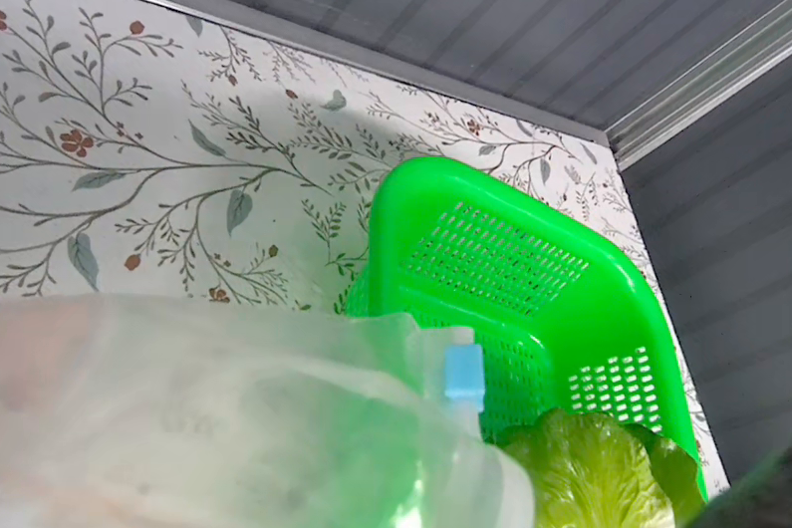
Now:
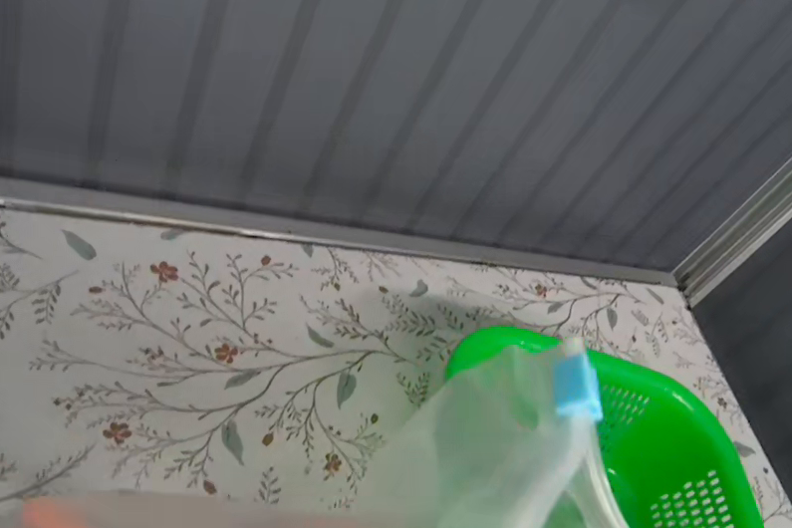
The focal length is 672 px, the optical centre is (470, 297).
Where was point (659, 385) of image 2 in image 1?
[603, 251]
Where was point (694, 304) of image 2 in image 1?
[624, 169]
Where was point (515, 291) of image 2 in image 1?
[445, 123]
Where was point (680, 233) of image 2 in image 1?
[623, 88]
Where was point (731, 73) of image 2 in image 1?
out of view
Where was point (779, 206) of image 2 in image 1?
[732, 75]
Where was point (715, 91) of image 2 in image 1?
out of view
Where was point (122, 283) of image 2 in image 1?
out of view
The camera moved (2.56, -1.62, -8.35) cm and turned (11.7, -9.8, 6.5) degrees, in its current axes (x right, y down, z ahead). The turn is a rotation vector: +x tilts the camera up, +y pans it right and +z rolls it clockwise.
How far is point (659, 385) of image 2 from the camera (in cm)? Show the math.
Match in image 1: (603, 251)
Lens distortion: small
With the camera's turn undone = (603, 251) rotated by (-11.7, 9.8, -6.5) degrees = (730, 368)
Shift in x = 730 - 659 = 71 px
Pixels from centre = 730 - 470 = 260 px
Depth = (focal length * move right - pixels from centre * move ahead) / shift = (672 * 2.56 - 260 * (-8.35)) / 71 = (1720.32 - (-2171)) / 71 = 3891.32 / 71 = 54.8 cm
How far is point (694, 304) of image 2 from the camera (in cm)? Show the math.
Match in image 1: (624, 169)
Lens distortion: small
With the camera's turn undone = (624, 169) rotated by (-11.7, 9.8, -6.5) degrees = (738, 281)
Shift in x = 738 - 694 = 44 px
Pixels from centre = 738 - 470 = 268 px
Depth = (focal length * move right - pixels from centre * move ahead) / shift = (672 * 2.56 - 268 * (-8.35)) / 44 = (1720.32 - (-2237.8)) / 44 = 3958.12 / 44 = 90.0 cm
